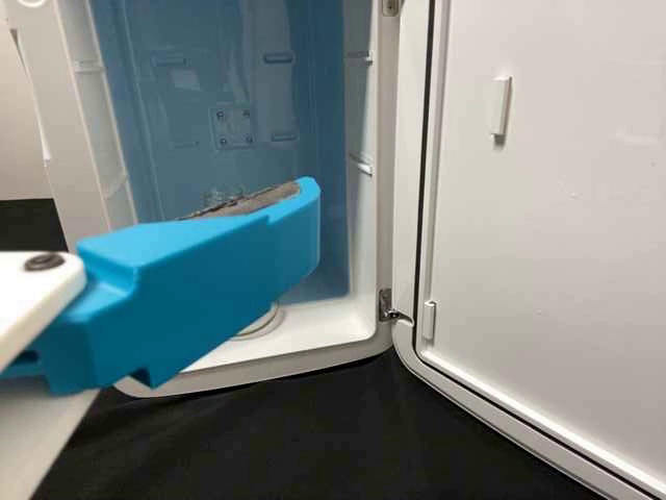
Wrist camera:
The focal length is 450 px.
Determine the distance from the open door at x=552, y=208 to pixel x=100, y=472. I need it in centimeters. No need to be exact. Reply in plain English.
Roughly 37 centimetres in a straight line.

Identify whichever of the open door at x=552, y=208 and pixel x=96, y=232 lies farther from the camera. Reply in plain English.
Pixel x=96, y=232 lies farther out.

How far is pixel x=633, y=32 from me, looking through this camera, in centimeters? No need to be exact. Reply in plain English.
Looks like 22 centimetres.

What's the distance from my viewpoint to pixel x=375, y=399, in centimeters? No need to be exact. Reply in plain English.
It's 39 centimetres away.

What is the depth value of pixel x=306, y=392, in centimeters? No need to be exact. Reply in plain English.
It's 41 centimetres away.

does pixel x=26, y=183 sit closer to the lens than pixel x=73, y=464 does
no

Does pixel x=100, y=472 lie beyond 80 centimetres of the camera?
no

